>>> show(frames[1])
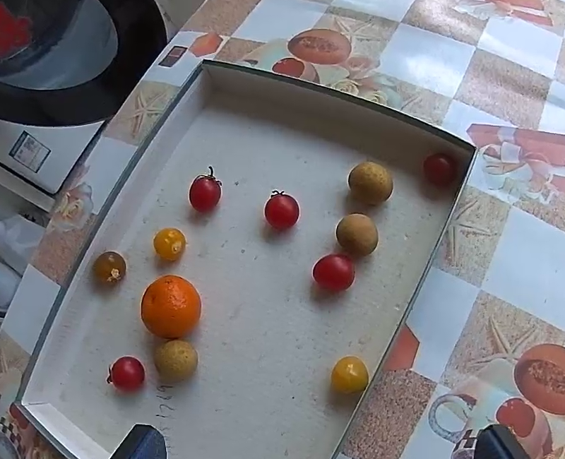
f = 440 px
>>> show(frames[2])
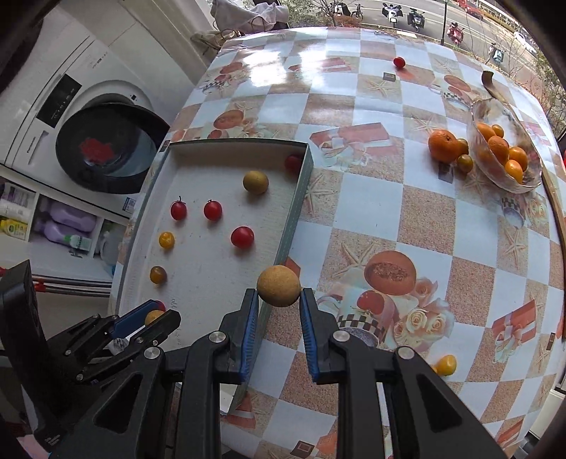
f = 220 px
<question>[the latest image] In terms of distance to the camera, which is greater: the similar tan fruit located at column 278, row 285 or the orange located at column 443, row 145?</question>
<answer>orange</answer>
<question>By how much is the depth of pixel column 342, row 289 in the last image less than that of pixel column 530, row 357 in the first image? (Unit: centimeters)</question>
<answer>3</answer>
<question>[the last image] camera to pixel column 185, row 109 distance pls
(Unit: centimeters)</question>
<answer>34</answer>
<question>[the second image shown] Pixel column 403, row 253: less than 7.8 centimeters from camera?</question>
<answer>no</answer>
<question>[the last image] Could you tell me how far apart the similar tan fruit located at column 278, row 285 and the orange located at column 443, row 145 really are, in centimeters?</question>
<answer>22</answer>
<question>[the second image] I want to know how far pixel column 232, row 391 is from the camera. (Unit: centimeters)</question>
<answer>20</answer>
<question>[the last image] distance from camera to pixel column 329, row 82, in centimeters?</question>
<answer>25</answer>
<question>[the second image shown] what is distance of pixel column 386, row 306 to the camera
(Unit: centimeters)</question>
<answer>18</answer>
